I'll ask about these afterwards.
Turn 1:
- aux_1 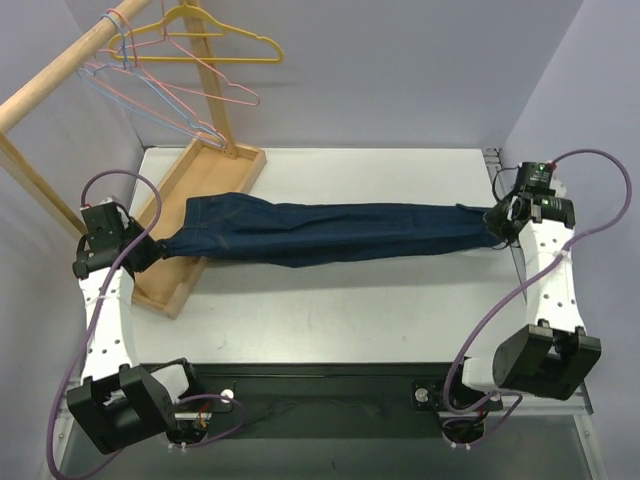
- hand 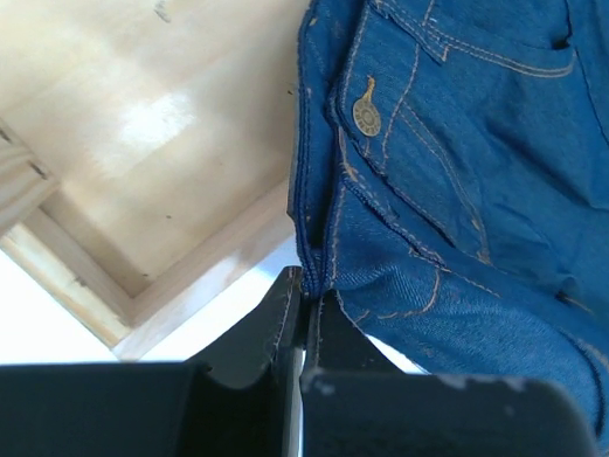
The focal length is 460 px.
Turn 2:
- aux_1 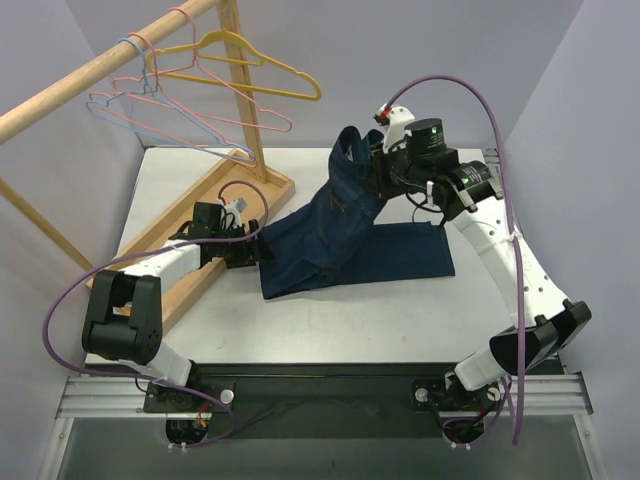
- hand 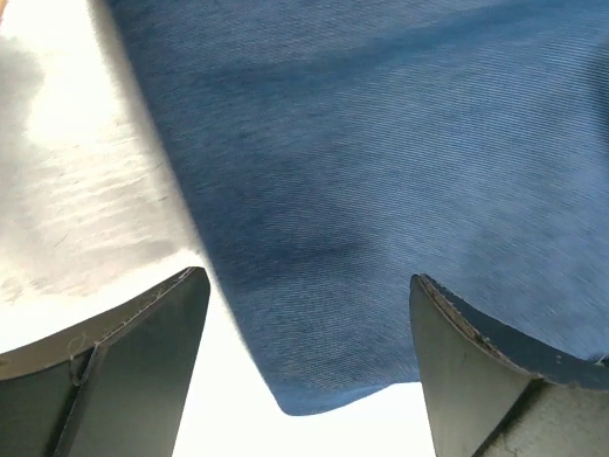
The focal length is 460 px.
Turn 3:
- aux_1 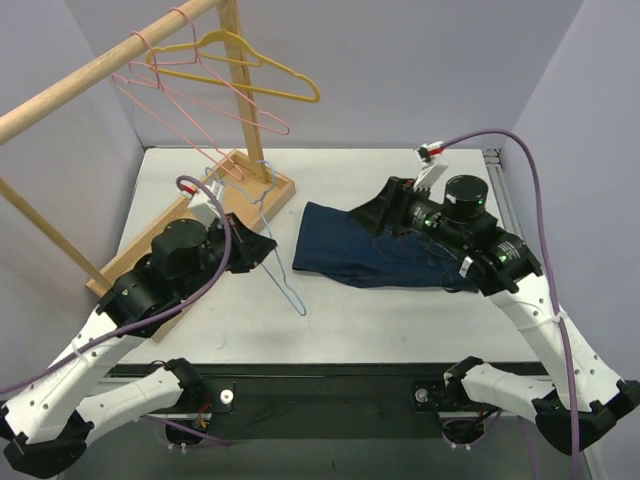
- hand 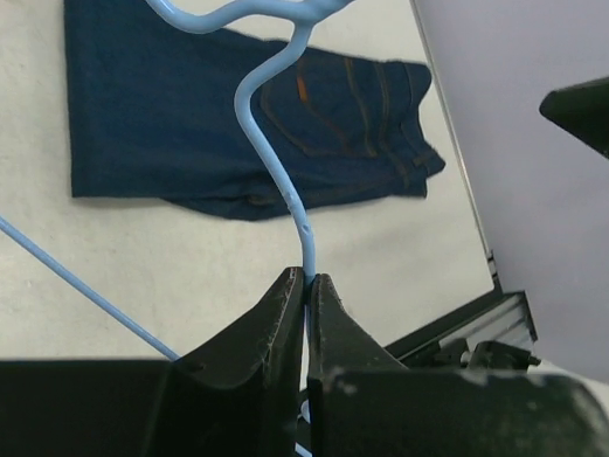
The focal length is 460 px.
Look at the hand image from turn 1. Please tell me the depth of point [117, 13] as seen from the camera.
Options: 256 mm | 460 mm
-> 256 mm
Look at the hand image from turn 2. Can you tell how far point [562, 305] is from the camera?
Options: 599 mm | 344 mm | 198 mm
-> 198 mm
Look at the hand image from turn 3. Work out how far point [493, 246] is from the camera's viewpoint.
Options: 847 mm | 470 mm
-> 847 mm
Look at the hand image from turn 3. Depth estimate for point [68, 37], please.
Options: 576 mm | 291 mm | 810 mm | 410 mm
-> 410 mm
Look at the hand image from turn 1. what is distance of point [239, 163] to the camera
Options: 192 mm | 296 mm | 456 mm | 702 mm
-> 296 mm
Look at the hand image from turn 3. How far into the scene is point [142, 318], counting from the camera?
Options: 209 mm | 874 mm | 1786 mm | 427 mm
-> 427 mm
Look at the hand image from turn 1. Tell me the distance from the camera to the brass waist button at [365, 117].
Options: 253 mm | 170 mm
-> 253 mm
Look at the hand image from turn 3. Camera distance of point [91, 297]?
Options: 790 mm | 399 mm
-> 399 mm
